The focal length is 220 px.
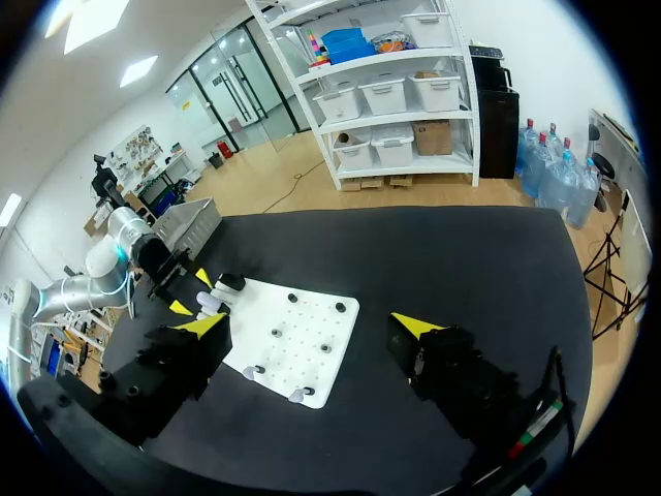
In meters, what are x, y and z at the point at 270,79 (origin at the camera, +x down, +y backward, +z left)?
(-2.544, -2.679, 0.739)

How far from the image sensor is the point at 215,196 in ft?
9.351

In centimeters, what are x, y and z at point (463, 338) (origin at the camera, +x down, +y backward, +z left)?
(3.6, -6.1, -5.4)

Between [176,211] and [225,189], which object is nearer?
[176,211]

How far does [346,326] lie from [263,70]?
3.717 m

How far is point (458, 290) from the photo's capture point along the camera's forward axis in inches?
9.50

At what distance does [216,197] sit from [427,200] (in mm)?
2613

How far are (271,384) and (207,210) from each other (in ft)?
1.614

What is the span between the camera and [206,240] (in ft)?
1.861

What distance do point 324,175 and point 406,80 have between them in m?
1.222

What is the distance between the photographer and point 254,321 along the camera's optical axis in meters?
0.325

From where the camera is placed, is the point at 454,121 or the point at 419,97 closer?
the point at 419,97

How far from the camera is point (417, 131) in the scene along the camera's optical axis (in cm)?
132.1

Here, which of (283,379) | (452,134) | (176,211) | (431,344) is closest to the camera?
(431,344)

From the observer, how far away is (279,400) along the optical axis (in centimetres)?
23.0

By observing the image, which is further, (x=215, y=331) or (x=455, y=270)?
(x=455, y=270)

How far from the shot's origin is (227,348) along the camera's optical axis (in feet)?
0.309

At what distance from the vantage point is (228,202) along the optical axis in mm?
2530

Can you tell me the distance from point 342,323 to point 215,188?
11.024 feet

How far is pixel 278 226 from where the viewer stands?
479mm

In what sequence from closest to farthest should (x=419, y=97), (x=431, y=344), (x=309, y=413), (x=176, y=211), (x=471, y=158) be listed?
1. (x=431, y=344)
2. (x=309, y=413)
3. (x=176, y=211)
4. (x=419, y=97)
5. (x=471, y=158)

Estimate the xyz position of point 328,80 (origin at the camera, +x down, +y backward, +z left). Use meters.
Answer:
(-1.372, -1.491, -0.099)

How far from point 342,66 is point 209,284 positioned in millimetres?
1384
